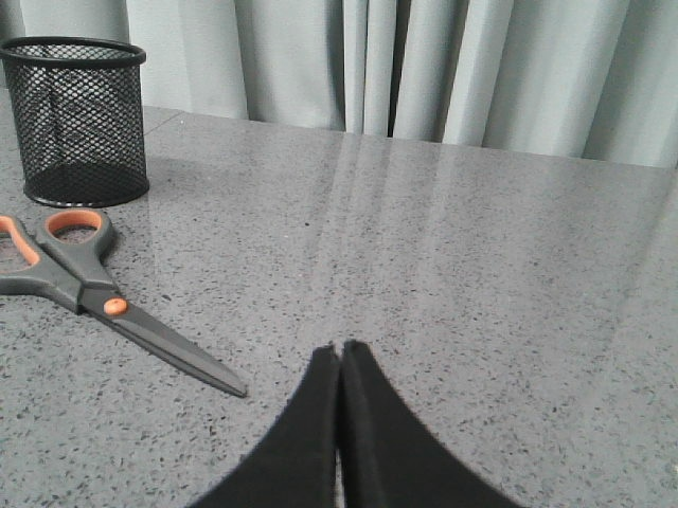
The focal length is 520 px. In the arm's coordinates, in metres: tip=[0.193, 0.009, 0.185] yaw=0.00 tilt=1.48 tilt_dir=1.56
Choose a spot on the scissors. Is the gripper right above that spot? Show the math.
Scissors: at (65, 272)
Where the gripper would land: below the image
Gap right in the image ≈ -0.136 m
Gap up in the image ≈ 0.142 m
Image right, in the arm's axes = (cos(yaw), sin(yaw)) = (cos(0.00), sin(0.00)) = (1.000, 0.000)
Image up, in the arm's axes = (-sin(yaw), cos(yaw)) = (0.000, 1.000)
Move = gap right · image right + gap up · image up = -0.136 · (1.000, 0.000) + 0.142 · (0.000, 1.000) = (-0.136, 0.142) m
Target = tip + move = (0.193, 0.009) + (-0.136, 0.142) = (0.057, 0.151) m
Distance to move = √((-0.136)² + 0.142²) = 0.197 m
Lined up (within 0.02 m)? 0.197 ≥ 0.02, so no
